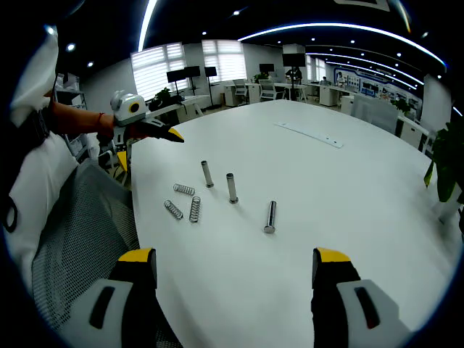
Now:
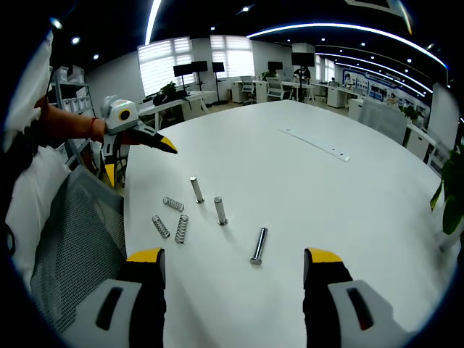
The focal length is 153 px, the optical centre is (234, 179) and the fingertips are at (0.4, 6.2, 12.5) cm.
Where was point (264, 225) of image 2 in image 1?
[272, 199]
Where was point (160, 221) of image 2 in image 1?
[172, 205]
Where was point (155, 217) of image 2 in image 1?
[167, 202]
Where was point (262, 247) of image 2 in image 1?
[274, 217]
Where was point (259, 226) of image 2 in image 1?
[268, 200]
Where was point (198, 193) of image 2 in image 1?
[208, 176]
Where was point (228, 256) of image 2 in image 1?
[242, 228]
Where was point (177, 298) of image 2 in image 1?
[190, 279]
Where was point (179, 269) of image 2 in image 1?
[194, 246]
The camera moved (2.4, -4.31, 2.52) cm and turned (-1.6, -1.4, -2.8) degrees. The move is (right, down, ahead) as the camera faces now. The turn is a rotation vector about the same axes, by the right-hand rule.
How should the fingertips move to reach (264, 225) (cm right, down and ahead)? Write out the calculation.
In image 1: (272, 199)
Lens distortion: small
Without the rotation = (272, 199) rotated by (1.6, 1.4, 2.8) degrees = (275, 197)
Shift in y = 197 − 225 = -28 px
Pixels from centre = 197 − 179 = 18 px
Depth = (focal length × move down − pixels from centre × move ahead) ÷ shift = (153 × (-4.31) − 18 × 2.52) ÷ (-28) = (-659.43 − 45.36) ÷ (-28) = -704.79 ÷ (-28) = 25.2 cm
Right of the camera ≈ 5.1 cm
Down from the camera ≈ 7.9 cm
Offset = (right, down, depth) − fingertips = (5.1, 7.9, 25.2) − (0.4, 6.2, 12.5) = (4.7, 1.7, 12.7) cm
Between the fingers? no
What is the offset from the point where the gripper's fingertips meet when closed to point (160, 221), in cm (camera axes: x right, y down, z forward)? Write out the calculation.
In image 1: (172, 205)
Lens distortion: too large to triangulate
Depth ≈ 25.9 cm
Right of the camera ≈ -14.1 cm
Down from the camera ≈ 8.0 cm
Offset = (right, down, depth) − fingertips = (-14.1, 8.0, 25.9) − (0.4, 6.2, 12.5) = (-14.5, 1.8, 13.4) cm
Between the fingers? no
